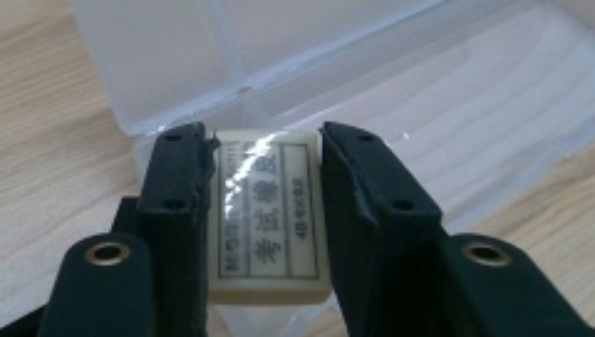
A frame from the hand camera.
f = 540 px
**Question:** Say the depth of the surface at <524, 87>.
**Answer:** Approx. 0.230 m.

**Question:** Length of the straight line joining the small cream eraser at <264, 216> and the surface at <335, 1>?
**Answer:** Approx. 0.118 m.

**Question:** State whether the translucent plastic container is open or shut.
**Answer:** The plastic container is open.

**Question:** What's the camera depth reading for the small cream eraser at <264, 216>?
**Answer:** Approx. 0.099 m.

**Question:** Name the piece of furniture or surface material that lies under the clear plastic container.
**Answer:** A light wood-grain surface

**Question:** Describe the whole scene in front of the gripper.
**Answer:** Two black gripper fingers hold a cream eraser with dark printed Chinese characters on its wrapper. Behind and below it is a clear plastic container with its lid swung back, resting on a light wood-grain surface.

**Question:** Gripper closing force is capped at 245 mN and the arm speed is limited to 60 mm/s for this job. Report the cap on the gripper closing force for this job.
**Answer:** 245 mN

